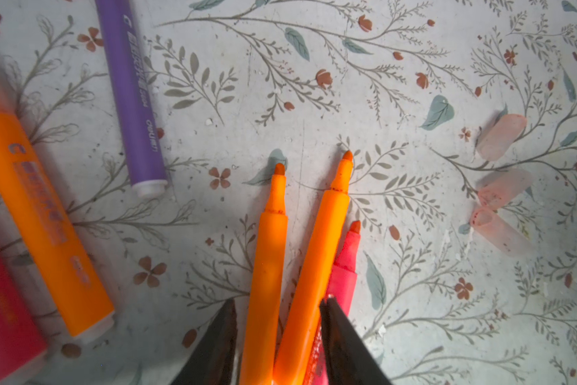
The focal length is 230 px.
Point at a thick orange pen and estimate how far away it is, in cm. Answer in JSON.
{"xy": [259, 348], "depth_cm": 10.6}
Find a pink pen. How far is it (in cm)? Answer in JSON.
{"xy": [343, 279], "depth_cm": 12.0}
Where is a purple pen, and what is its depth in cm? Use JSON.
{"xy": [148, 179], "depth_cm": 10.4}
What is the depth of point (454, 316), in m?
0.148
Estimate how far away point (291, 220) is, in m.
0.130
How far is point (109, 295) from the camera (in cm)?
10.7
